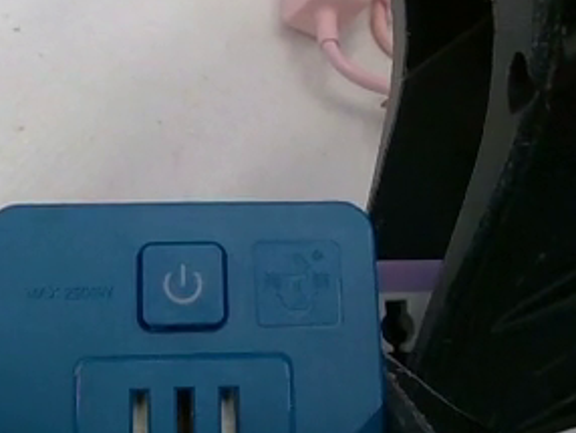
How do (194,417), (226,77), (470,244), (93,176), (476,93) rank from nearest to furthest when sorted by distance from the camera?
(194,417), (470,244), (476,93), (93,176), (226,77)

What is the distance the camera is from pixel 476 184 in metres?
0.137

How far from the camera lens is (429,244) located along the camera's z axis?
209 millimetres

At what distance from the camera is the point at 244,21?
405 millimetres

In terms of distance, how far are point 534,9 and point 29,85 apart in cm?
29.4

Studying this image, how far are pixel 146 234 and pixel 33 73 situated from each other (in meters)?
0.280

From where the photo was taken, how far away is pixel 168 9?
398 millimetres

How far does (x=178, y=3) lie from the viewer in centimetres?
40.2

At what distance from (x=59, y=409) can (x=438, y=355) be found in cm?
6.8

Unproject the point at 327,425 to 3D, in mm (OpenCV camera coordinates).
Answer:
(6, 30, 112)

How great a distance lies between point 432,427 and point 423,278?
0.079 meters

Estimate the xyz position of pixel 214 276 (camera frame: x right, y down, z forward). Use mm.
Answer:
(-11, 9, 112)

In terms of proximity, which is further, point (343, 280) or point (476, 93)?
point (476, 93)

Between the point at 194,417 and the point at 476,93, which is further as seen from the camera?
the point at 476,93

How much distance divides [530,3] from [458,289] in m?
0.049

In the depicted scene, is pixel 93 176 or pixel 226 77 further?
pixel 226 77

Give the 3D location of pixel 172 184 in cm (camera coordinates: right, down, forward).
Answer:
(-5.3, -1.4, 35.5)

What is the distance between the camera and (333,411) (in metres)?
0.113

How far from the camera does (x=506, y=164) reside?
0.420ft

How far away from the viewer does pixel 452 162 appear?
0.204 m

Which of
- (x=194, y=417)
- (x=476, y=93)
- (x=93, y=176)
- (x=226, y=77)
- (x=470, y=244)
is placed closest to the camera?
(x=194, y=417)

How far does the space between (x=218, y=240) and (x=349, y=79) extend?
0.273 meters

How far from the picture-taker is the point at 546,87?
121 mm
